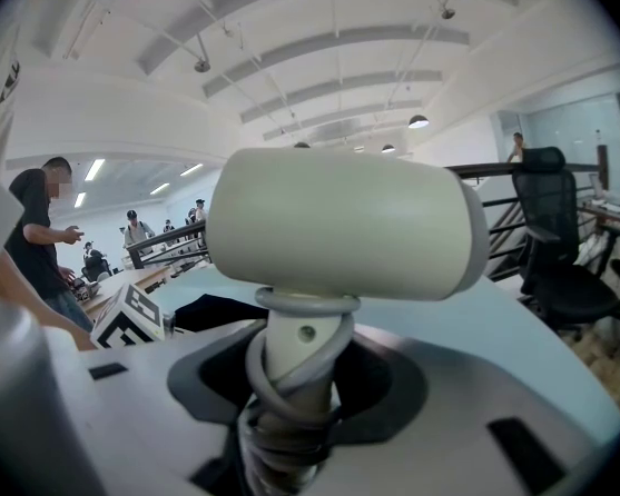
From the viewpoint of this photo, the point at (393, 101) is 403.3 centimeters away.
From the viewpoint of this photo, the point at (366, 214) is 6.7 centimeters away.
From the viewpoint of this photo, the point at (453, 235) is 6.6 centimeters away.
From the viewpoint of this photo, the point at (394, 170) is 6.9 centimeters away.
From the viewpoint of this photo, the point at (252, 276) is 7.9 centimeters away.
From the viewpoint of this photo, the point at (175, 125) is 202.6 centimeters away.
